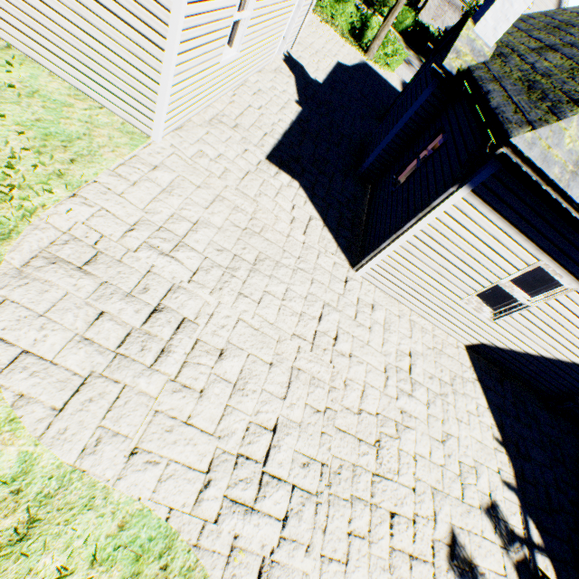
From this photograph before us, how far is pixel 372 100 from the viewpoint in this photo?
13812 mm

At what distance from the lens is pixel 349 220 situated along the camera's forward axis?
7547mm

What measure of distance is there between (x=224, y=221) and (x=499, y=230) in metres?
4.83

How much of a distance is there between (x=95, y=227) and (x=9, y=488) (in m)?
3.07

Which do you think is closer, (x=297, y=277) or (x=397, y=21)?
(x=297, y=277)

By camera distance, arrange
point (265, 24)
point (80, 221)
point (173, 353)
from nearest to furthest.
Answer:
point (173, 353) → point (80, 221) → point (265, 24)

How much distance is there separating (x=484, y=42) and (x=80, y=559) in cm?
1098

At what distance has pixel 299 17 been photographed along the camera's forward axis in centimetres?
1022

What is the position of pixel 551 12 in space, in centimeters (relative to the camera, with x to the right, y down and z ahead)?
(869, -920, 961)

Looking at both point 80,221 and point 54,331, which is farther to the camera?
point 80,221

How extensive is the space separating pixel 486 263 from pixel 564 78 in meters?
3.42

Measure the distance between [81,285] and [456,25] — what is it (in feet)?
33.0

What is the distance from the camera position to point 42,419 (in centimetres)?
288

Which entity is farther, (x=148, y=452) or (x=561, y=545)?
(x=561, y=545)

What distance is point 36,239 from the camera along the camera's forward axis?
3648mm

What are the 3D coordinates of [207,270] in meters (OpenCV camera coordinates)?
(-1.32, -0.30, 4.66)

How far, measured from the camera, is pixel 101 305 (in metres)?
3.65

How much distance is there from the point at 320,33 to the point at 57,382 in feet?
62.9

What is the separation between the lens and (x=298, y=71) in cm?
1089

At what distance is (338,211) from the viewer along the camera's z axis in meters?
7.50

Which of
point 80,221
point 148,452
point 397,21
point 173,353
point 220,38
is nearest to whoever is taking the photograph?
point 148,452

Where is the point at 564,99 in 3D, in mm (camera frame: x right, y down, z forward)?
(4194, -2895, 4422)

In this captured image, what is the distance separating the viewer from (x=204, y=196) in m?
5.43
